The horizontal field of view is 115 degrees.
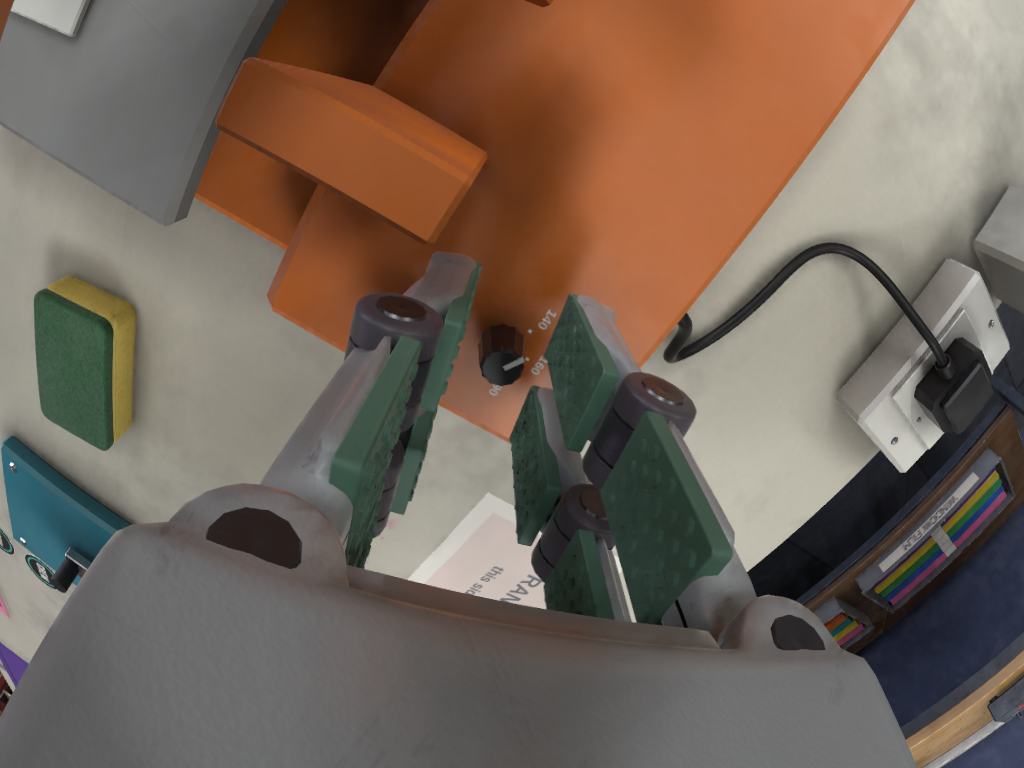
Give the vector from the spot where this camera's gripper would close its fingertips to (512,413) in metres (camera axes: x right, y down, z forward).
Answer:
(0.004, 0.009, 0.043)

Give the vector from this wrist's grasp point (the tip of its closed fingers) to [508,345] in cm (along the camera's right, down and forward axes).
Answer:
(0.3, -1.2, 1.5)

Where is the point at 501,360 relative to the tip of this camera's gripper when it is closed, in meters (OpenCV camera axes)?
(0.001, -0.007, 0.014)

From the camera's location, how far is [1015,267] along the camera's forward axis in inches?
7.24

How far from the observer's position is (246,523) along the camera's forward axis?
0.121 ft

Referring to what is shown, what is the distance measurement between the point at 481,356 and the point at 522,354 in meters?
0.012

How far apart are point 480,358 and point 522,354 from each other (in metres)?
0.012

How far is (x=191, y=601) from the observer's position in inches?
1.09

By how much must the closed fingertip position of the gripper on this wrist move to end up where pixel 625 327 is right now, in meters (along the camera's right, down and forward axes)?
(0.040, -0.019, 0.029)

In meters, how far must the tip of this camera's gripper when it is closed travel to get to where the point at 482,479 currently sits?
0.175

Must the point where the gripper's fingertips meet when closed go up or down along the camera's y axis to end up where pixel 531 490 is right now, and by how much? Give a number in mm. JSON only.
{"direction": "down", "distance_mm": 24}

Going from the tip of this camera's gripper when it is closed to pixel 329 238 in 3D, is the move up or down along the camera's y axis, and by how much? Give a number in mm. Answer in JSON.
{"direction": "up", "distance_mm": 45}

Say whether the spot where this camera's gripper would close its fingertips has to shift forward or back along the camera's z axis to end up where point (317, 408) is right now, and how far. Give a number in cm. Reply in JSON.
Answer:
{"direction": "back", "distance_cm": 6.6}

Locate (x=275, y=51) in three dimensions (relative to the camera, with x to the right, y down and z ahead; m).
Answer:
(-0.091, -0.128, 0.151)

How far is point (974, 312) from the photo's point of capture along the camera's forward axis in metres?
0.208

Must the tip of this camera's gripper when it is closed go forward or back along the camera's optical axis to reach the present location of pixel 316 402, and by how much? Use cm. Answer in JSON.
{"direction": "back", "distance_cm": 6.4}

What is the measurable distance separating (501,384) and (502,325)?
1.9cm

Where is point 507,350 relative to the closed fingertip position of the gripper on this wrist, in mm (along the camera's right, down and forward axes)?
(3, -10, 14)

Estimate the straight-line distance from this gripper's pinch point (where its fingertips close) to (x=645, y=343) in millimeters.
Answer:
58

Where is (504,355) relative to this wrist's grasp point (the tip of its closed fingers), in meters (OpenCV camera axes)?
(0.002, -0.009, 0.013)
